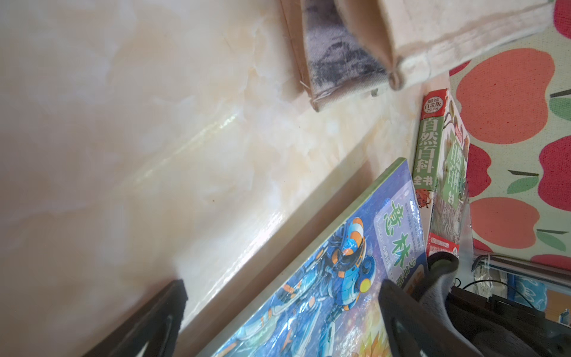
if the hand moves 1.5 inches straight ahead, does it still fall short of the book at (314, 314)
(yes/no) No.
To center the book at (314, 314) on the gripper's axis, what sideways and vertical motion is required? It's 0.9 inches right and 2.0 inches down in the gripper's frame.
